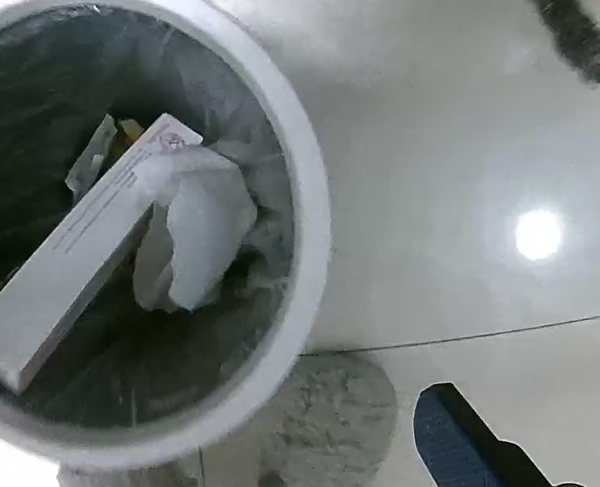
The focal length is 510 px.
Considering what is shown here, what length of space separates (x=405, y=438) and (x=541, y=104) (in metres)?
0.348

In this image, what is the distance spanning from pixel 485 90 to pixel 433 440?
420 mm

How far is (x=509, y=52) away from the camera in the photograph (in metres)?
0.447

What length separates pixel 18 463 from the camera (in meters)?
0.464

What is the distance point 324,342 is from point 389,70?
25.5 cm

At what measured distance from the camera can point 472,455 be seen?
3.44 inches

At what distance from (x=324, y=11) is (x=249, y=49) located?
0.286 metres

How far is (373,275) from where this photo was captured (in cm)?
46.5

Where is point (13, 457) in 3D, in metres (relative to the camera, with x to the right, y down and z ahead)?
(-0.304, 0.240, 0.463)

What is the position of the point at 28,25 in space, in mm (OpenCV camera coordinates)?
(-123, -105, 201)

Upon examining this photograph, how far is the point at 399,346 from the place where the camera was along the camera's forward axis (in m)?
0.474

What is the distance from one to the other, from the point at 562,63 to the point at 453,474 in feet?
1.586

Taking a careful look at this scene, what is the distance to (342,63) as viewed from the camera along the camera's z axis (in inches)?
17.43

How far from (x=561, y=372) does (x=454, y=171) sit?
0.243 m

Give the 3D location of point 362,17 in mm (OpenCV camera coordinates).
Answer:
(64, -205, 438)

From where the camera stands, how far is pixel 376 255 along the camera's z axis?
18.24 inches

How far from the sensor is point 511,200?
46.3 cm

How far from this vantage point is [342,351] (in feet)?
1.543
